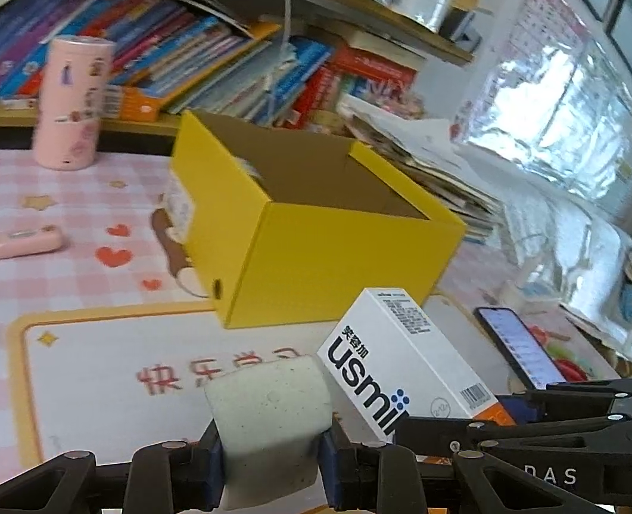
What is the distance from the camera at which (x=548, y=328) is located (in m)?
0.632

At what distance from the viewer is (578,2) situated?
1264 millimetres

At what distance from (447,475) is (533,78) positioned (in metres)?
1.689

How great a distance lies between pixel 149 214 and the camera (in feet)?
1.526

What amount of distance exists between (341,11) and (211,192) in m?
0.569

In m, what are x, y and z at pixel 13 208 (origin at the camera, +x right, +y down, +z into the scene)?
(-0.307, -0.061, 0.381)

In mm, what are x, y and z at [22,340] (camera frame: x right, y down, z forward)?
(-204, 53, 259)

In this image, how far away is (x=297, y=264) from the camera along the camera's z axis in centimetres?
35.1

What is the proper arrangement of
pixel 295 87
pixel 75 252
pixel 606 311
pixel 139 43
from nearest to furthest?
pixel 75 252 < pixel 139 43 < pixel 295 87 < pixel 606 311

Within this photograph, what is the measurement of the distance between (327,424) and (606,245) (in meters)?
2.466

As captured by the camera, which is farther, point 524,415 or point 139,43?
point 139,43

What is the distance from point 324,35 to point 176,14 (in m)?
0.318

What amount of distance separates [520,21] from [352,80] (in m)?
0.848

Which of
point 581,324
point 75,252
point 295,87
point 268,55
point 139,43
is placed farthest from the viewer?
point 581,324

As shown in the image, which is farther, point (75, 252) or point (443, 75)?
point (443, 75)

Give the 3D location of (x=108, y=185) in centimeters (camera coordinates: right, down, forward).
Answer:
(-24.4, -9.1, 48.8)

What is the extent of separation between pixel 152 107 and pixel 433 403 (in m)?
0.580

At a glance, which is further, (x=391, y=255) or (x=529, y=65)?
(x=529, y=65)

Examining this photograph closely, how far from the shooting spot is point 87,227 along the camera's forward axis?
1.320 ft

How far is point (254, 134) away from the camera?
0.499 meters

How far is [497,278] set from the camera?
72.8 cm

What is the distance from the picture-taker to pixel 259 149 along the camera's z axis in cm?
51.3

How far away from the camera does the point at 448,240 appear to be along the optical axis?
43.9cm
